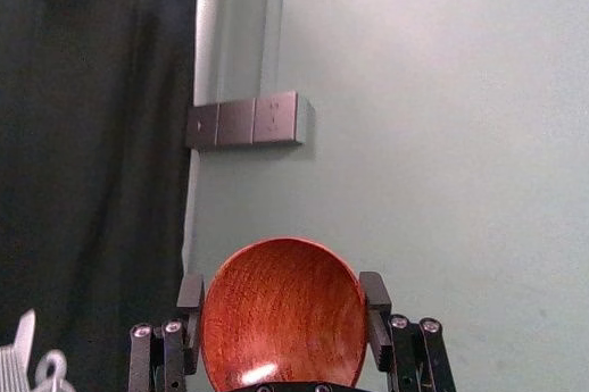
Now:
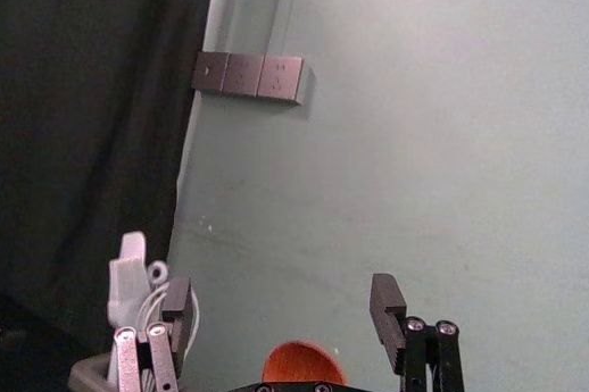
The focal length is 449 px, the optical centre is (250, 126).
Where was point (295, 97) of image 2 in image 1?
[294, 135]
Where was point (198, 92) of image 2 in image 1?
[194, 151]
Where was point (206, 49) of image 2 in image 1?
[197, 104]
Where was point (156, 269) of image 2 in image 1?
[51, 364]
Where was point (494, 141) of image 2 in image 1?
[539, 144]
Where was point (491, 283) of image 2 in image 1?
[584, 332]
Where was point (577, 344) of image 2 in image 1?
out of view
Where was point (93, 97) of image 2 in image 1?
[75, 170]
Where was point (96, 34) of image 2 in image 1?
[71, 102]
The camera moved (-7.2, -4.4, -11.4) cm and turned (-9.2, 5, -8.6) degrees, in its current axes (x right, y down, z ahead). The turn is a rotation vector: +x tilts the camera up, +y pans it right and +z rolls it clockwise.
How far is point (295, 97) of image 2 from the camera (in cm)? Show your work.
In image 1: (294, 135)
Lens distortion: small
With the camera's turn undone = (294, 135) rotated by (9.2, -5, 8.6) degrees = (259, 66)
Shift in x = 259 - 295 = -36 px
Pixels from centre = 259 - 250 = 9 px
Depth = (focal length * move right - pixels from centre * move ahead) / shift = (449 * (-7.2) - 9 * (-11.4)) / (-36) = (-3232.8 - (-102.6)) / (-36) = -3130.2 / (-36) = 86.9 cm
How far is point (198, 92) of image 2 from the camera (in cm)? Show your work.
In image 1: (194, 151)
Lens distortion: small
With the camera's turn undone = (194, 151) rotated by (9.2, -5, 8.6) degrees = (156, 67)
Shift in x = 156 - 198 = -42 px
Pixels from centre = 156 - 250 = -94 px
Depth = (focal length * move right - pixels from centre * move ahead) / shift = (449 * (-7.2) - (-94) * (-11.4)) / (-42) = (-3232.8 - 1071.6) / (-42) = -4304.4 / (-42) = 102.5 cm
